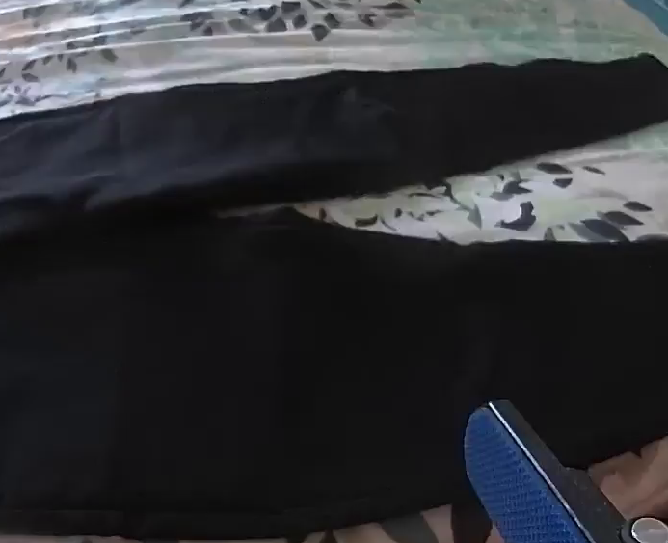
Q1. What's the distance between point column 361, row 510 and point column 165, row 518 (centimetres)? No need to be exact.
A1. Somewhere around 10 cm.

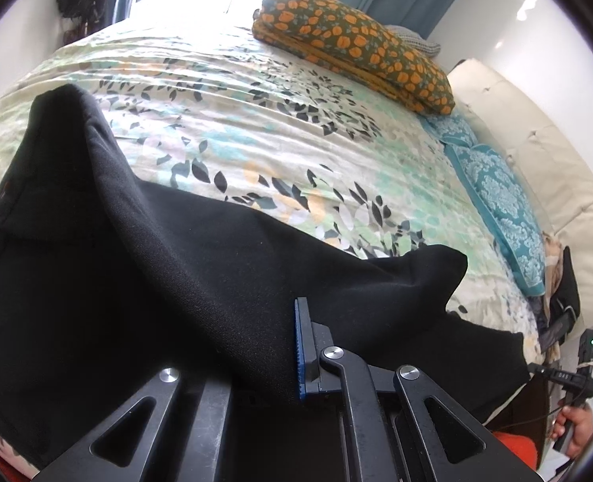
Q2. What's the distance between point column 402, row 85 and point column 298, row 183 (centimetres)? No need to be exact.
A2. Somewhere around 90 cm.

